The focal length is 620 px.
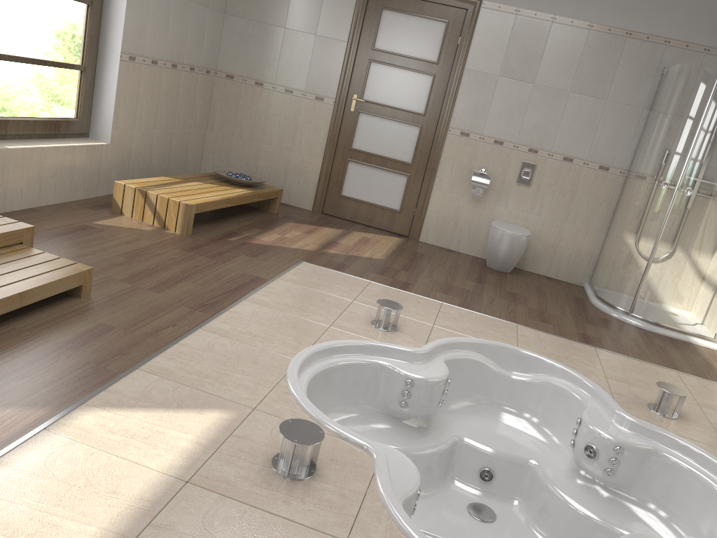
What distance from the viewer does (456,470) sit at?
10.8 feet

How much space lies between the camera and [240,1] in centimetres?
570

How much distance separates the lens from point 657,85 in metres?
5.05

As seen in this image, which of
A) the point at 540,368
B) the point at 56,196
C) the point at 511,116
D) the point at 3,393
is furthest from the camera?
the point at 511,116

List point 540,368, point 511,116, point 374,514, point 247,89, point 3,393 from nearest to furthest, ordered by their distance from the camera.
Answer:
1. point 374,514
2. point 3,393
3. point 540,368
4. point 511,116
5. point 247,89

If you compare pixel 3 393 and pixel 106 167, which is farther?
pixel 106 167

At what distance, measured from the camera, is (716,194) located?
171 inches

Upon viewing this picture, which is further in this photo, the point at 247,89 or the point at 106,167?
the point at 247,89

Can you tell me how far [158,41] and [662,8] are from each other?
3.99 meters

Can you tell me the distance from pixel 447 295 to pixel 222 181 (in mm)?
2189

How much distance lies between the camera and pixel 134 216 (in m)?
4.34

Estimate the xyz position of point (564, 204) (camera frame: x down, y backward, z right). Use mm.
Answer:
(-559, -5420, 1800)

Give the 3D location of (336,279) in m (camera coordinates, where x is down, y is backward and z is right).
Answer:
(0.07, -4.06, -0.14)

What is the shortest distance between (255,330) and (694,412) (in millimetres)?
2333

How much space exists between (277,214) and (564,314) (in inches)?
101

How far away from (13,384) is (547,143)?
4525 mm

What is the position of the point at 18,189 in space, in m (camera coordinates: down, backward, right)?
(-0.50, -3.89, -2.13)

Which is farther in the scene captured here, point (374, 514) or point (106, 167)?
point (106, 167)

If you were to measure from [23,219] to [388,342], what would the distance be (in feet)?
7.76

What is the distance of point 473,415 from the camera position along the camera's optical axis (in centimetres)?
351

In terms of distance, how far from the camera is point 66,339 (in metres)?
2.49

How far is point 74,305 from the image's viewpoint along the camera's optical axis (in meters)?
2.80

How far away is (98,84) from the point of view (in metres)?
4.57
